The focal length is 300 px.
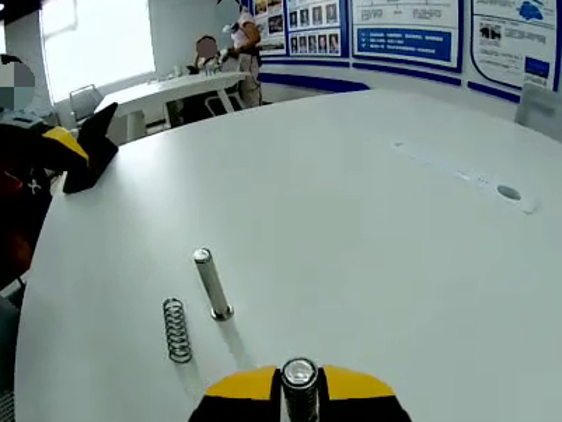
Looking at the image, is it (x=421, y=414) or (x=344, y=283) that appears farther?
(x=344, y=283)

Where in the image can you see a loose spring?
(174, 331)

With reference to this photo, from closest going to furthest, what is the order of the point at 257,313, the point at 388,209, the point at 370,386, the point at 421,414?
the point at 370,386 < the point at 421,414 < the point at 257,313 < the point at 388,209

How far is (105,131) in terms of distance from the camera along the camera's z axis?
58.5cm

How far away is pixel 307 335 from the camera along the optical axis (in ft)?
0.610

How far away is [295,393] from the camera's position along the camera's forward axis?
0.105m

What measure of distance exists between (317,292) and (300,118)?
1.751 feet

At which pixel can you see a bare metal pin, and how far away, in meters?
[212, 285], 0.187 meters

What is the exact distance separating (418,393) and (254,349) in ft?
0.358

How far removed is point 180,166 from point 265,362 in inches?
15.19

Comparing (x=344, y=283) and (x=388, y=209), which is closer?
(x=344, y=283)

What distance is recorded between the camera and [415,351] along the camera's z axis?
0.163m

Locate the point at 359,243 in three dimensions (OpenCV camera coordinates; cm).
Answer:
(7.2, 3.0, 26.5)

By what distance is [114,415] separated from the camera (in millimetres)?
134

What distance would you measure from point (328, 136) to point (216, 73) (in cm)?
235.8

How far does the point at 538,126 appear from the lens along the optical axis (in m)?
0.638

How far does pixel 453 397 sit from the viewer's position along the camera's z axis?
0.128 meters

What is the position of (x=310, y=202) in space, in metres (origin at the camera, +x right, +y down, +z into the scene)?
(0.033, -0.010, 0.334)

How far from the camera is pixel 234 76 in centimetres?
206.8
